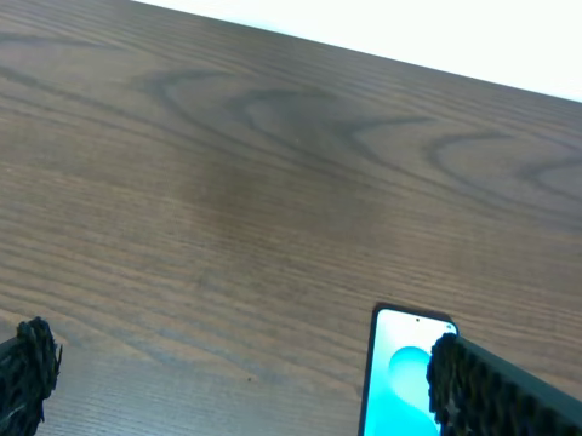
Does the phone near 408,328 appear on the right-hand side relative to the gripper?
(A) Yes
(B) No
(A)
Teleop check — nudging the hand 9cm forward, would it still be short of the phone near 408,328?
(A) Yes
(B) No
(A)
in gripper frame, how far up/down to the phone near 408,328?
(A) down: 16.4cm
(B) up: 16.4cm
(A)
